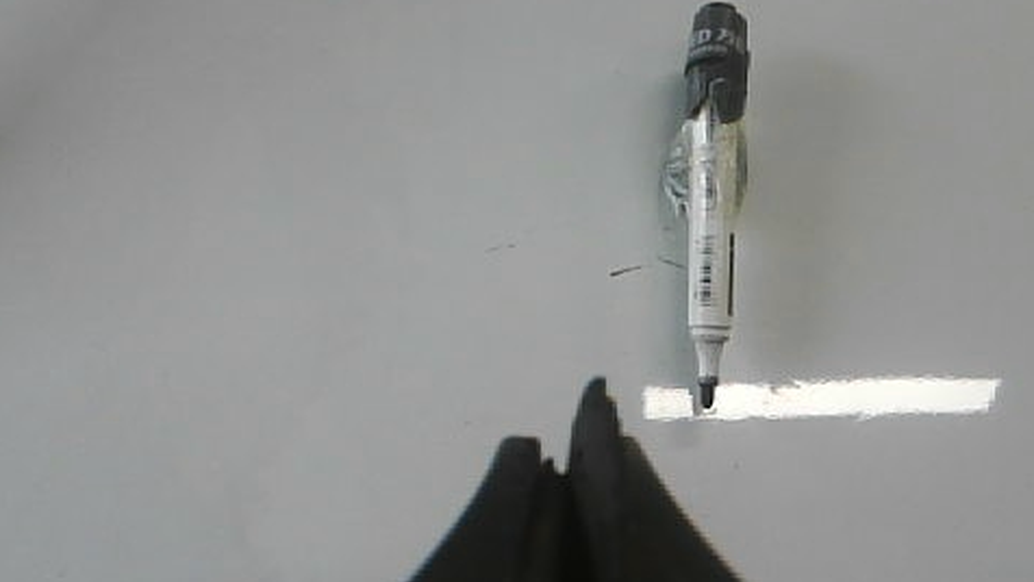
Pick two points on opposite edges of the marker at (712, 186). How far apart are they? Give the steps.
Real size ≈ 13.8 cm
Edges: (708, 409), (716, 3)
Apparent size = √((716 - 708)² + (409 - 3)²) = 406 px
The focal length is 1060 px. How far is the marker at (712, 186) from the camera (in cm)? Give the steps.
Depth = focal length · real size / apparent size = 1060 · 13.8 / 406 = 36.0 cm
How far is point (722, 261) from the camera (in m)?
0.355
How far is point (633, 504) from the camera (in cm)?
10.4
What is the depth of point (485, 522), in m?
0.104
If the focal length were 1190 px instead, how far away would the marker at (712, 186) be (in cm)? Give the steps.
Depth = focal length · real size / apparent size = 1190 · 13.8 / 406 = 40.4 cm
